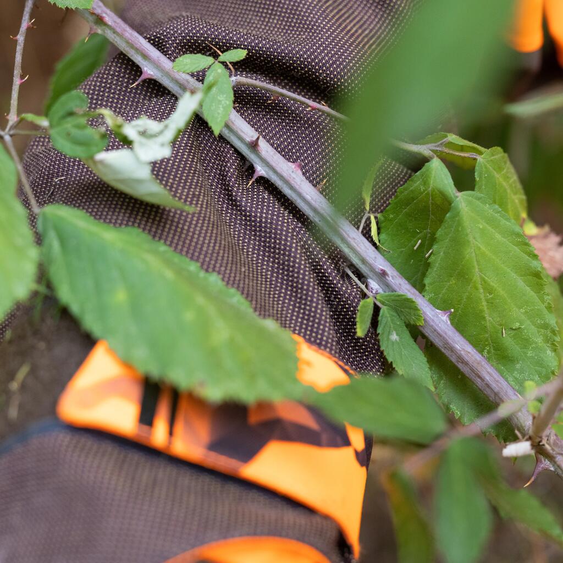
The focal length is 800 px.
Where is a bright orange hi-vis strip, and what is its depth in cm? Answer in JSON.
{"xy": [257, 428], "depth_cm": 25.8}
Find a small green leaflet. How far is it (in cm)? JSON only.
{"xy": [165, 312], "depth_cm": 23.8}
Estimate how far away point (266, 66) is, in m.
0.350
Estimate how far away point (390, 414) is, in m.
0.225
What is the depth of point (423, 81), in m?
0.155
